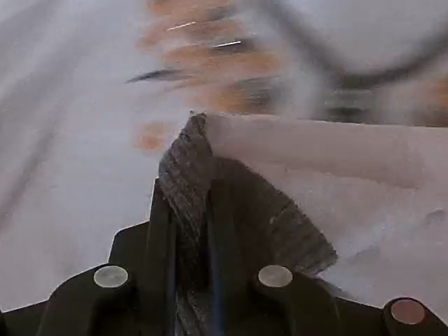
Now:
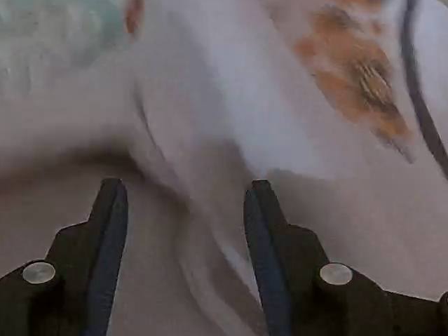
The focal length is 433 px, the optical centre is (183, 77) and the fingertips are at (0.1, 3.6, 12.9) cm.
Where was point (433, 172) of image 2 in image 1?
[317, 89]
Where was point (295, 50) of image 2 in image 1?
[138, 47]
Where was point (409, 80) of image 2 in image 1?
out of view
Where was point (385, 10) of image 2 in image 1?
out of view
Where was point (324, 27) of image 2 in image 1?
[158, 5]
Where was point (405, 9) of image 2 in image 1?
out of view
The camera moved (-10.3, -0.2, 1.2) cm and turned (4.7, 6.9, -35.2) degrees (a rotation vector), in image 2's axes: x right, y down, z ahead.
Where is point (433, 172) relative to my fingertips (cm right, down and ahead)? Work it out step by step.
In image 1: (317, 89)
Lens distortion: too large to triangulate
Depth by eye ≈ 18.9 cm
Right of the camera ≈ 12.7 cm
Down from the camera ≈ 4.8 cm
Offset = (right, down, depth) − fingertips = (12.7, 4.8, 18.9) − (0.1, 3.6, 12.9) = (12.6, 1.2, 6.0) cm
Would the fingertips close on that exact spot? no
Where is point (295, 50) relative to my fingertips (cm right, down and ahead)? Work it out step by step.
In image 1: (138, 47)
Lens distortion: small
Corrected for the turn = (138, 47) rotated by (-4.7, -6.9, 35.2) degrees = (103, 44)
Parallax in x = 103 − 295 = -192 px
Pixels from centre = 103 − 183 = -80 px
Depth = (focal length × move right − pixels from centre × move ahead) / parallax = (433 × (-10.3) − (-80) × 1.2) / (-192) = (-4459.9 − (-96)) / (-192) = -4363.9 / (-192) = 22.7 cm
Right of the camera ≈ 6.0 cm
Down from the camera ≈ -1.5 cm
Offset = (right, down, depth) − fingertips = (6.0, -1.5, 22.7) − (0.1, 3.6, 12.9) = (5.9, -5.1, 9.8) cm
Would the fingertips close on that exact spot? no
